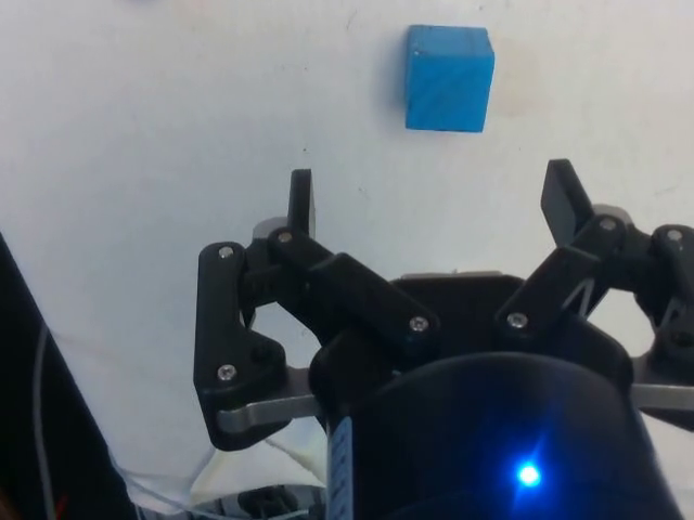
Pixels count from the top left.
* **less depth (the surface at (475, 222) vs the blue cube at (449, 78)):** the blue cube at (449, 78)
* **3D dist the blue cube at (449, 78) to the surface at (84, 398):** 505 mm
* **which farther the surface at (84, 398) vs the surface at (82, 107):** the surface at (84, 398)
* **camera depth of the surface at (271, 38):** 434 mm
* **depth at the surface at (475, 180):** 492 mm
